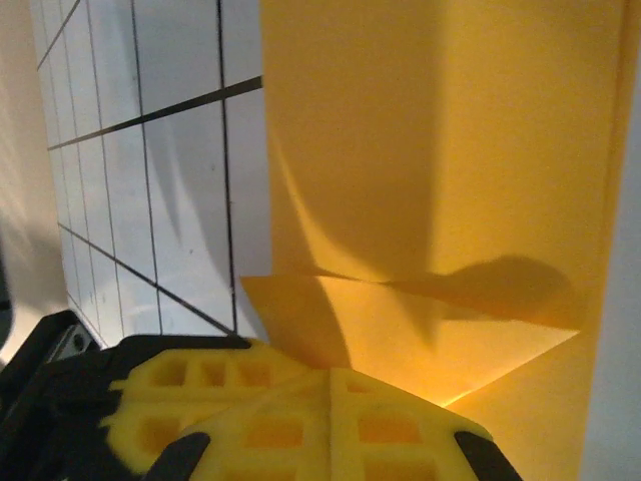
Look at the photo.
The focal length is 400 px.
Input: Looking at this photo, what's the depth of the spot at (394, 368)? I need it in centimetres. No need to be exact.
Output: roughly 10 centimetres
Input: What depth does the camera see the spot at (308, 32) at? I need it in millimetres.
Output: roughly 111 millimetres
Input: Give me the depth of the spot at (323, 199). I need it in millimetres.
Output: roughly 116 millimetres
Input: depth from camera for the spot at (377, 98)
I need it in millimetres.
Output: roughly 96 millimetres
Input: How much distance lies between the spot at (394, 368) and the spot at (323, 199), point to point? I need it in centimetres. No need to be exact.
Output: roughly 5 centimetres
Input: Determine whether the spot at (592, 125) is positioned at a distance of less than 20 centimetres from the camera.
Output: yes
